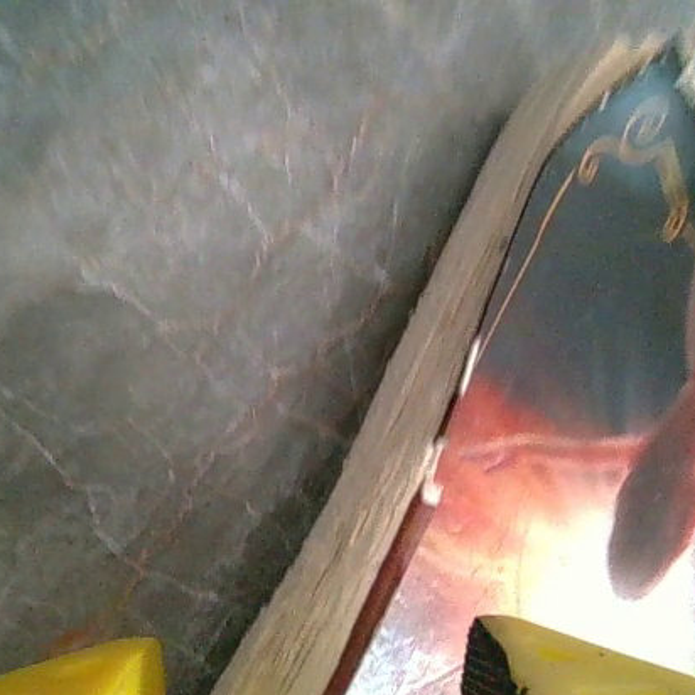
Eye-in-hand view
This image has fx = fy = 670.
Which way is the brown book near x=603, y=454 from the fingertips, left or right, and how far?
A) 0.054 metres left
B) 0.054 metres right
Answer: B)
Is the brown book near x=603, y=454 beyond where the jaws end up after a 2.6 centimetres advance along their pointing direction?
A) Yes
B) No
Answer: A)
